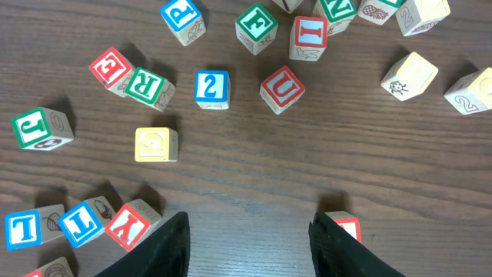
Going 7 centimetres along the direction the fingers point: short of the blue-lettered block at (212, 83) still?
yes

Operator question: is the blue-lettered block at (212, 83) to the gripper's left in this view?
yes

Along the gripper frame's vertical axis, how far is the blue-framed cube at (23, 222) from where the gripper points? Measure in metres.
0.087 metres down

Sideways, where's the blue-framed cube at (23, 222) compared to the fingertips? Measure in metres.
0.194 metres left

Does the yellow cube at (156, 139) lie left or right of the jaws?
left

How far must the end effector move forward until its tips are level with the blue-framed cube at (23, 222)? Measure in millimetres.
about 89 millimetres

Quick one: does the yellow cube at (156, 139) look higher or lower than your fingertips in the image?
higher

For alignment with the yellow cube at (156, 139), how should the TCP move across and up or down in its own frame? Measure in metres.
0.081 metres left and 0.026 metres down

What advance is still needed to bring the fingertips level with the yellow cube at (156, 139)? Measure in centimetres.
about 12.8 centimetres

